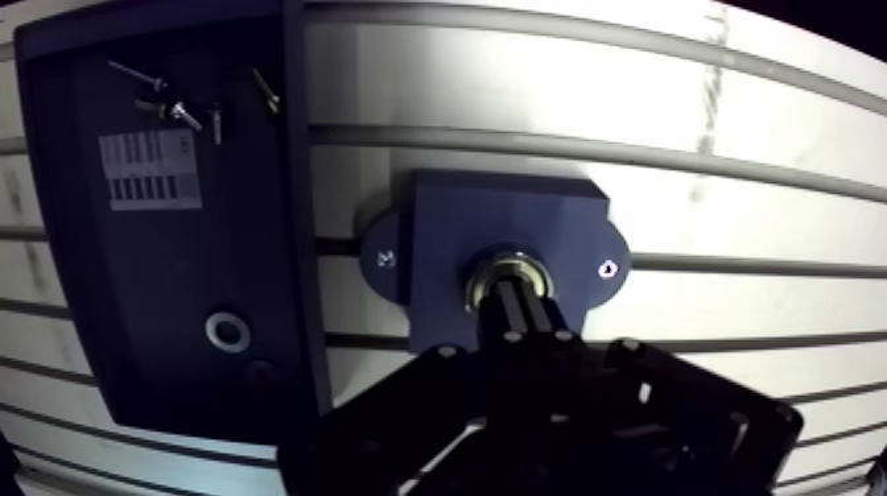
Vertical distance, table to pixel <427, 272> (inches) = 1.0
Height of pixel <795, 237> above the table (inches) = 0.0
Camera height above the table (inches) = 7.8
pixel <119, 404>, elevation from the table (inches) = 1.1
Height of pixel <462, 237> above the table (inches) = 1.0
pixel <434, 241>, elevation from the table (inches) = 1.0
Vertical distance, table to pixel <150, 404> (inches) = 0.7
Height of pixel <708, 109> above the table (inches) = 0.0
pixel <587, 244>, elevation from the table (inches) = 1.0
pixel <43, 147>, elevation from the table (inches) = 1.0
